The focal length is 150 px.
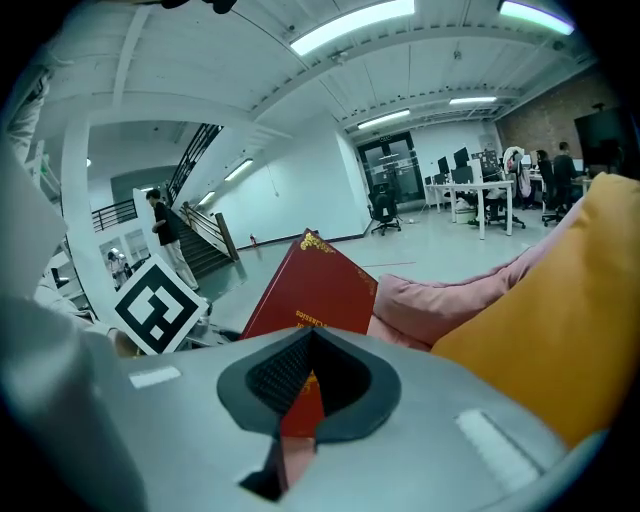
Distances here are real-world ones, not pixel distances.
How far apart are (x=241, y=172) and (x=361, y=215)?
373.6 centimetres

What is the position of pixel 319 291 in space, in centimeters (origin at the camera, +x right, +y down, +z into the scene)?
(0.1, 5.6, 21.0)

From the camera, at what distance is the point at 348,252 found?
2591 mm

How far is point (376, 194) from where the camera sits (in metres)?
2.658

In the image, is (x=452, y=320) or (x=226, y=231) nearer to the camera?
(x=452, y=320)

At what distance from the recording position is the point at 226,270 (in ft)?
9.012

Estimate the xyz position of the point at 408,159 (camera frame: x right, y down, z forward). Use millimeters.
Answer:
(2969, -3073, 4107)

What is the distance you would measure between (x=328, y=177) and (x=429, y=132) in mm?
4014

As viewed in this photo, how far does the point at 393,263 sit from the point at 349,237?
1.626 m

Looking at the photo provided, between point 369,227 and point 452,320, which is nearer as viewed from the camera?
point 452,320

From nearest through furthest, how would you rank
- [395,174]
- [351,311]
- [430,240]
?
[351,311], [430,240], [395,174]

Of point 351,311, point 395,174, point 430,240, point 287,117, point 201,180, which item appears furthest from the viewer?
point 395,174

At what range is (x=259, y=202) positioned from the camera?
13.303 feet

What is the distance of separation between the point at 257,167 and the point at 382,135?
386.2 cm

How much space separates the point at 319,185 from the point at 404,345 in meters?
3.300

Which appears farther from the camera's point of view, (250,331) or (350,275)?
(350,275)

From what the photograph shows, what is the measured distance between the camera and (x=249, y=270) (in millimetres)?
2352

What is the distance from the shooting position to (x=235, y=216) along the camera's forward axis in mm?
4675

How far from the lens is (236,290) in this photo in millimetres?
1694

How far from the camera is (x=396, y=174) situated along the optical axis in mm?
4467

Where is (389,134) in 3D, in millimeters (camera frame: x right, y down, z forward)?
(2200, -3669, 3744)

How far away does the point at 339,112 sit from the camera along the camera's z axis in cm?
268.0

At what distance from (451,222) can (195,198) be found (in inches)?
294.62
